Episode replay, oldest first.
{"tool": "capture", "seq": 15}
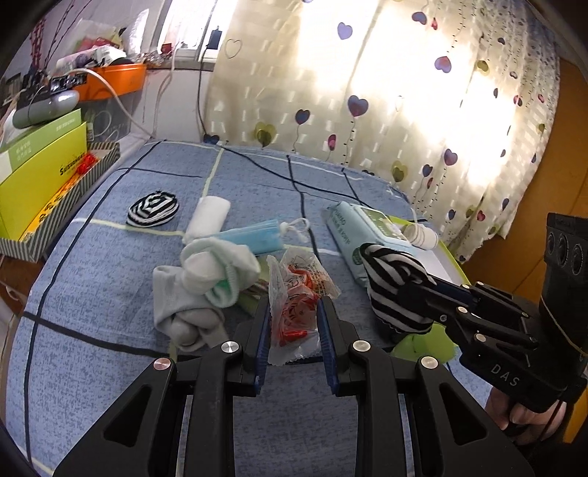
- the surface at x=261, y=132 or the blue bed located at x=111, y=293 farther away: The surface at x=261, y=132.
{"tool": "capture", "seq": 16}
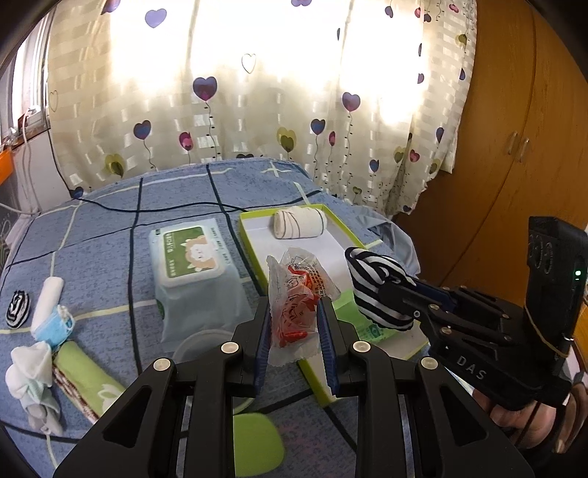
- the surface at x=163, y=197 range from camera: 39.4 cm.
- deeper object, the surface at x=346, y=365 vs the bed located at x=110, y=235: The bed located at x=110, y=235.
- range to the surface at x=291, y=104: 51.2 cm.
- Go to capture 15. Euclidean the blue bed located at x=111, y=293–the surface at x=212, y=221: 15.3 cm.
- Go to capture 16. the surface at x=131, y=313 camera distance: 21.0 cm.
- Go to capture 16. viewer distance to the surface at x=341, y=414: 17.3 cm.
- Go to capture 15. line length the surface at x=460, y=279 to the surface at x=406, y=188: 43.5 cm.
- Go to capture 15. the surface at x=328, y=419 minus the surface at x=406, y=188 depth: -54.9 cm.
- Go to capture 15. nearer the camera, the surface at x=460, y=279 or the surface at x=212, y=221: The surface at x=212, y=221.
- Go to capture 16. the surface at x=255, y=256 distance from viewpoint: 27.5 cm.
